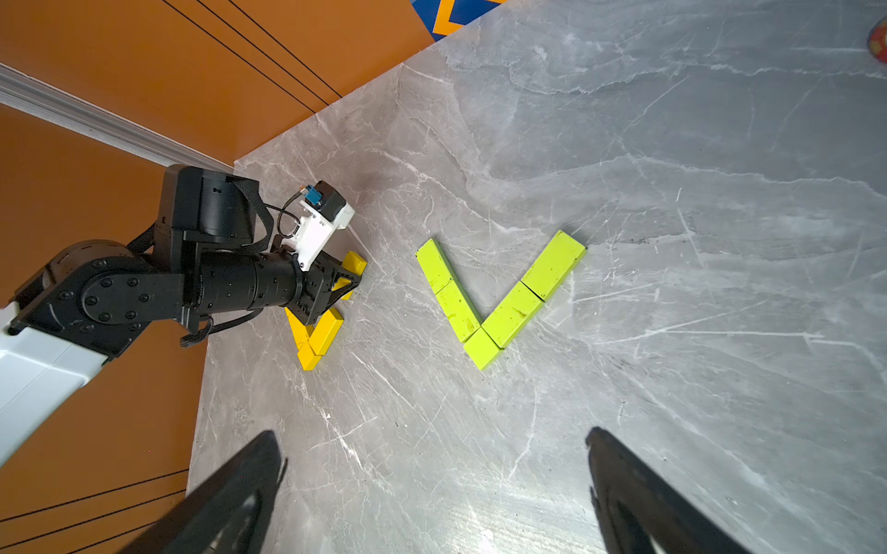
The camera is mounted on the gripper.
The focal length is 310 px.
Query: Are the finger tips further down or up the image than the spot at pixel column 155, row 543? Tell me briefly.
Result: In the image, the finger tips appear further up.
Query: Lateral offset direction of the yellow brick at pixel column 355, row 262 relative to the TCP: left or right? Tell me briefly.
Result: Left, judging by the image.
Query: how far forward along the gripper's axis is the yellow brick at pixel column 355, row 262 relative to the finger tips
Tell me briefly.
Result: That'd be 34.9 cm.
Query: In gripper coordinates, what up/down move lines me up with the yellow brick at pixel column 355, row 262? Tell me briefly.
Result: You'd move 10.5 cm down.
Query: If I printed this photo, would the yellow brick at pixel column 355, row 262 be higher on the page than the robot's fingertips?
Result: Yes.
